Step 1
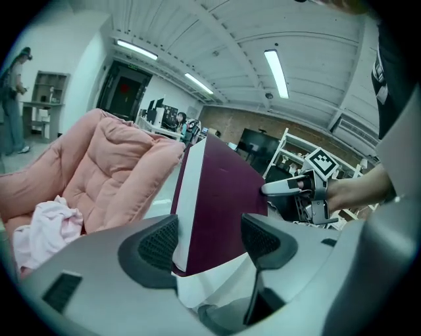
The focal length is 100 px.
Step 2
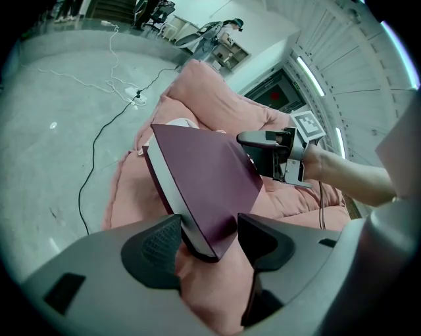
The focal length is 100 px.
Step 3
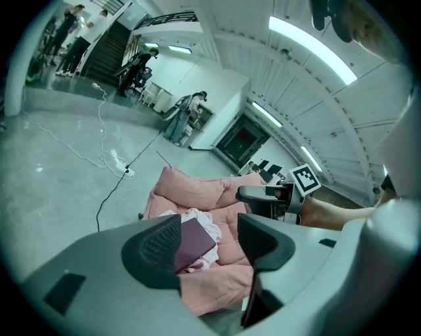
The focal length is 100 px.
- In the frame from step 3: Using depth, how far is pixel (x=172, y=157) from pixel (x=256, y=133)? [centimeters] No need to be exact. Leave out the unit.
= 474
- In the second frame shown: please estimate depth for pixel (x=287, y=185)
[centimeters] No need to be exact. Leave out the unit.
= 40
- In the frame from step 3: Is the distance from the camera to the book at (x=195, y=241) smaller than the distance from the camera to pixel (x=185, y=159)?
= Yes
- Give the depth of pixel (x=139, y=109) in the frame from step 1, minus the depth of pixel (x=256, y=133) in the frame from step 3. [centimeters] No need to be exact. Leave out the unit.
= -119
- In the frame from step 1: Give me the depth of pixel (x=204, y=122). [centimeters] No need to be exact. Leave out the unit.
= 552
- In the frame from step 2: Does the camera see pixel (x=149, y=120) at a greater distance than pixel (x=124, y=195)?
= Yes
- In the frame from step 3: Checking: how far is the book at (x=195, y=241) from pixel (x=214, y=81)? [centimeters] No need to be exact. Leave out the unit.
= 403
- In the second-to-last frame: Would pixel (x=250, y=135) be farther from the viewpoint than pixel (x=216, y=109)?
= No
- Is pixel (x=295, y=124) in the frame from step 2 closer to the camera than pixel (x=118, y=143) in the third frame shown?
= Yes
